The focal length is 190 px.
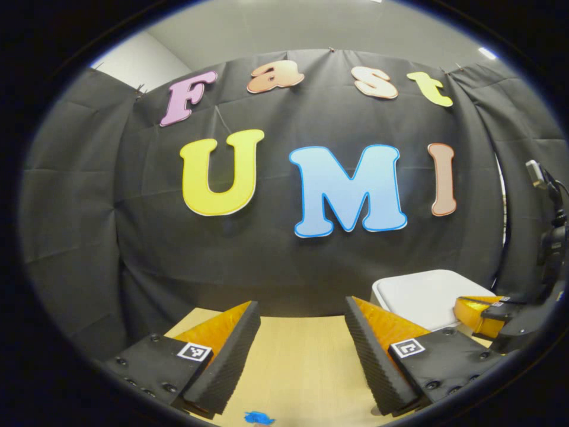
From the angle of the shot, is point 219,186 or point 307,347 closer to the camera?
point 307,347

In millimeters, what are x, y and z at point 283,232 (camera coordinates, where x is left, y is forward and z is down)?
(3, 566, 64)

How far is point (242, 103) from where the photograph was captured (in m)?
0.554

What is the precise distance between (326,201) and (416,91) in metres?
0.650

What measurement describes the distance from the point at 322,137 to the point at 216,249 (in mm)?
526

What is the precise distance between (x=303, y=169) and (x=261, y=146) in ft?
0.524

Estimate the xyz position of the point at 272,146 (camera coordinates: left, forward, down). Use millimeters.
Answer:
(40, 548, -233)

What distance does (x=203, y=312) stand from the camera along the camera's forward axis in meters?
0.592

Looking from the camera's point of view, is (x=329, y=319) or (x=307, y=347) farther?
(x=329, y=319)

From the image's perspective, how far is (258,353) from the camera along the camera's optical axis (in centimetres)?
37.7

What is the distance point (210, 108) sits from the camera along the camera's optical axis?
0.573 meters

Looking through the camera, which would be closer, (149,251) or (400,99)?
(400,99)

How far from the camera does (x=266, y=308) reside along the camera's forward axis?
0.583 m

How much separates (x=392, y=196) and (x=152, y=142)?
93.6 cm

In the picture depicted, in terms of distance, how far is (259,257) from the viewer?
0.579m

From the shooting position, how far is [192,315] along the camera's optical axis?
0.558m

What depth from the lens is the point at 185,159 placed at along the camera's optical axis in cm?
58.0
